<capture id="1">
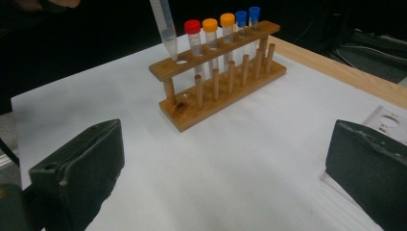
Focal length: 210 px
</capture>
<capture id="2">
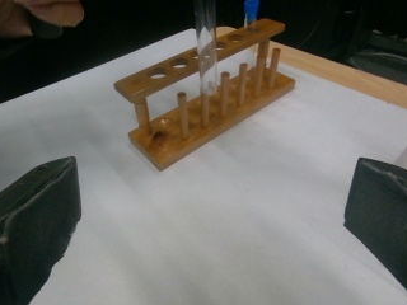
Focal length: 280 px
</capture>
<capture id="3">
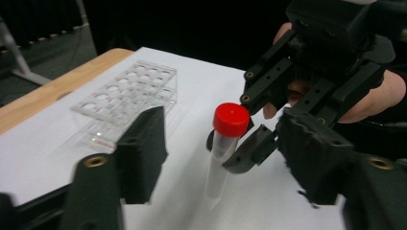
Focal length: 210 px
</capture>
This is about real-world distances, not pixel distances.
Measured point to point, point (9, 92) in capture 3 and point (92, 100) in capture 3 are 155 cm apart.
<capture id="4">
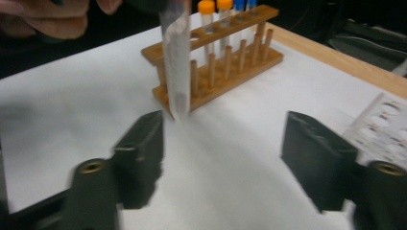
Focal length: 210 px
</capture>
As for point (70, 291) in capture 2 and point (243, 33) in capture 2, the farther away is point (243, 33) in capture 2.
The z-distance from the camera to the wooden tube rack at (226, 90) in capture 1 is 35 cm.
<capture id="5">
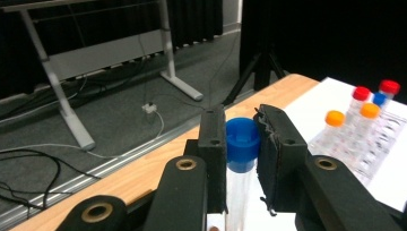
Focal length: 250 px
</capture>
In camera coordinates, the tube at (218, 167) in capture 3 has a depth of 15 cm.
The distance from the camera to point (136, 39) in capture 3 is 140 cm.
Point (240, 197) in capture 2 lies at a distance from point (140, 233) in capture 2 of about 10 cm.
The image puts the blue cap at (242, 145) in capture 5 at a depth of 9 cm.
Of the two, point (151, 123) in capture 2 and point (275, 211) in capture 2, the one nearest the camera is point (275, 211) in capture 2.
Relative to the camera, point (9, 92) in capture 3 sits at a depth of 135 cm.
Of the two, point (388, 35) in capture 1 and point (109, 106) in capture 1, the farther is point (388, 35) in capture 1.
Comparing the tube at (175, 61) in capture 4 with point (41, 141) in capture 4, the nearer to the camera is the tube at (175, 61) in capture 4.
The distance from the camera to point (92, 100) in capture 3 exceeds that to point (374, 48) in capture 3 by 15 cm.
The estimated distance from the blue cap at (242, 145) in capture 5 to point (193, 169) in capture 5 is 3 cm.
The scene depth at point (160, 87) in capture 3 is 32 cm.
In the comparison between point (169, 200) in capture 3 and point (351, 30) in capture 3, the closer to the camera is point (351, 30) in capture 3.
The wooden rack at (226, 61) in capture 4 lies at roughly 31 cm from the camera.
